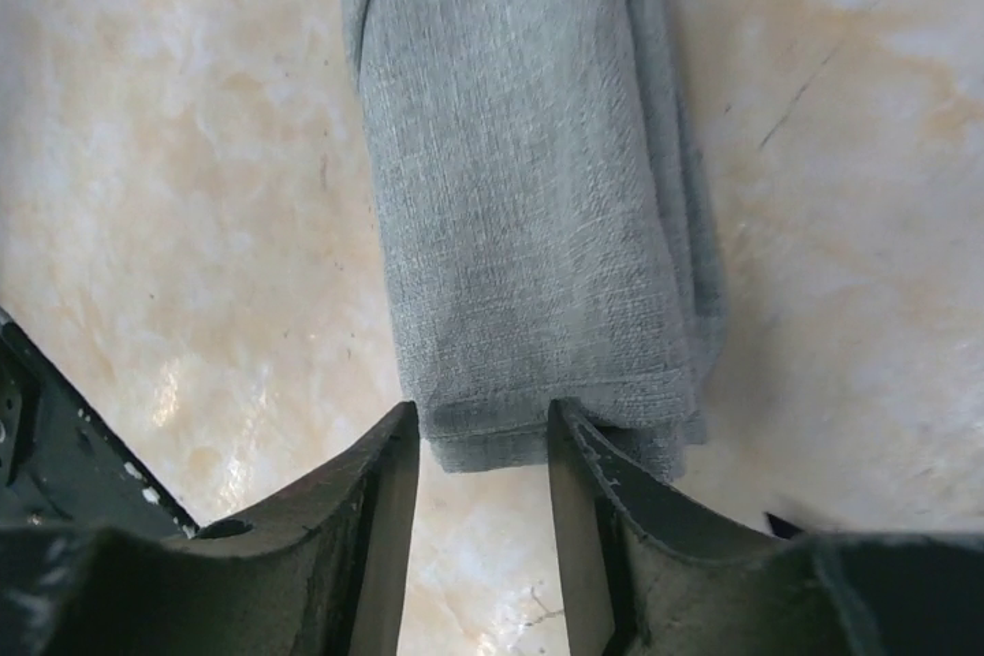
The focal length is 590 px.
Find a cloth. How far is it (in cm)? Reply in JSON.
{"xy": [556, 280], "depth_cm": 14.3}
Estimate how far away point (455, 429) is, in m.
0.156
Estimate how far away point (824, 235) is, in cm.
12.9
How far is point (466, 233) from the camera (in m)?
0.152
